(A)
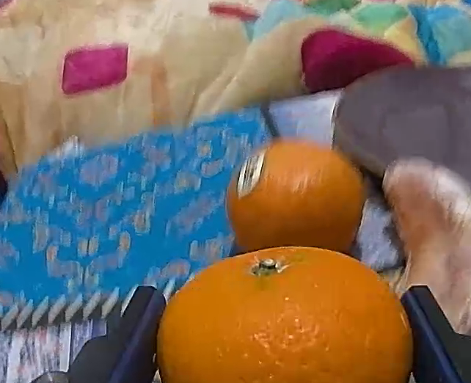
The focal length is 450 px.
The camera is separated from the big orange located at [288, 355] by 8.3 cm.
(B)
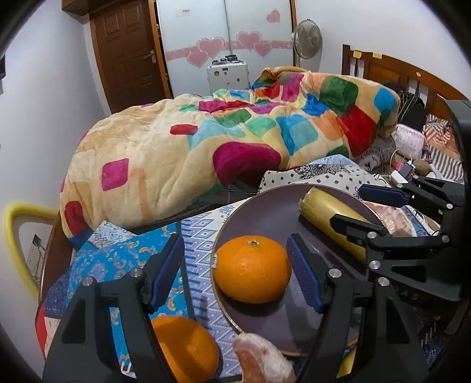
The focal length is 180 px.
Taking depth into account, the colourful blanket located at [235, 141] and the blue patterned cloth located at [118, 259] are 31.1 cm apart.
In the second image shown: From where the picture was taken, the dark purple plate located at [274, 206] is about 21.1 cm away.
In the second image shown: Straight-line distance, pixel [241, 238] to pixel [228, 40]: 199.7 cm.
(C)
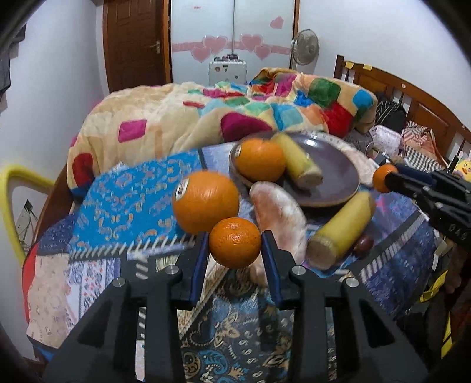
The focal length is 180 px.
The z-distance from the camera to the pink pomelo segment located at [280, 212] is 15.9 cm.
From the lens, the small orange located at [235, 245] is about 10.5 cm away.
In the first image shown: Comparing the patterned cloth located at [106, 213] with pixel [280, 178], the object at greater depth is the patterned cloth located at [106, 213].
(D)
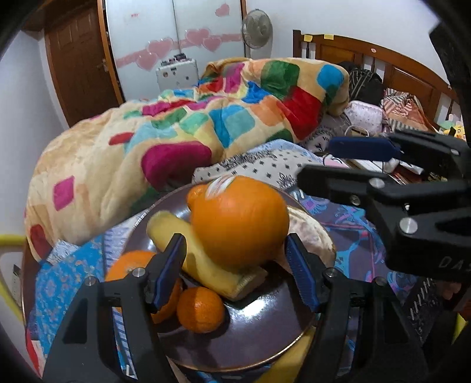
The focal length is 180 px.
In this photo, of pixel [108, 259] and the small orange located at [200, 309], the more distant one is pixel [108, 259].
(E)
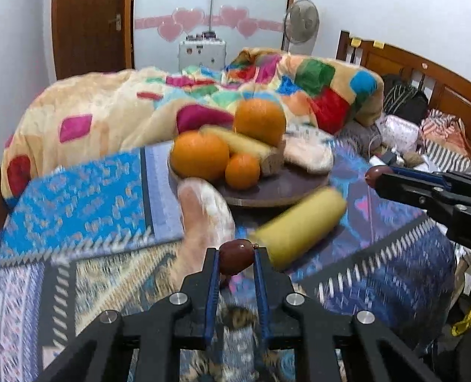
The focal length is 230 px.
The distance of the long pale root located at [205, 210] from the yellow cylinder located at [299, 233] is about 7.4 cm.
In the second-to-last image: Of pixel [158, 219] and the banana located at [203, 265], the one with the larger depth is pixel [158, 219].
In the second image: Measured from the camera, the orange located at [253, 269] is 11.4 cm away.
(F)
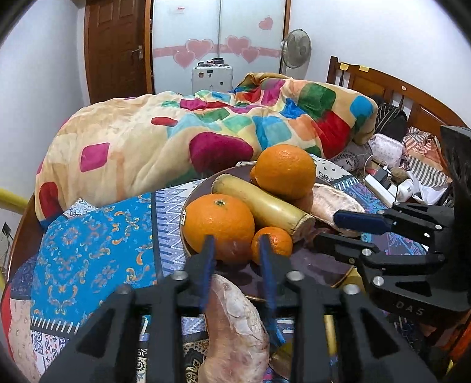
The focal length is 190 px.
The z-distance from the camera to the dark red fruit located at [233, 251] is 14.2 cm.
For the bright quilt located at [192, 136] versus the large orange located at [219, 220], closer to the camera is the large orange.
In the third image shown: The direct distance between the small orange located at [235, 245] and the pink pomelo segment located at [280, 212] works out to 6.8 cm.
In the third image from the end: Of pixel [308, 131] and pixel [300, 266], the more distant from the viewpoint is pixel [308, 131].
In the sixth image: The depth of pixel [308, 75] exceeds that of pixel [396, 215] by 143.3 cm.
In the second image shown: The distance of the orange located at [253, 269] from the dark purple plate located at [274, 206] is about 10.8 cm.
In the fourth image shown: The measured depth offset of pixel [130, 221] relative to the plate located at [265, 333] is 10.5 cm.
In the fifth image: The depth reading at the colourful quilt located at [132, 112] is 50.2 cm.
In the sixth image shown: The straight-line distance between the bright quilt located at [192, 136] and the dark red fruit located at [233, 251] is 31.8 cm.
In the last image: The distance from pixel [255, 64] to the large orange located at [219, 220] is 214.1 cm.
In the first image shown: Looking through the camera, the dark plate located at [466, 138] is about 27.8 cm away.
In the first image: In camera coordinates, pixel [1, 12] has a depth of 65.7 cm.
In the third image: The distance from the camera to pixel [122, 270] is 14.0 cm.
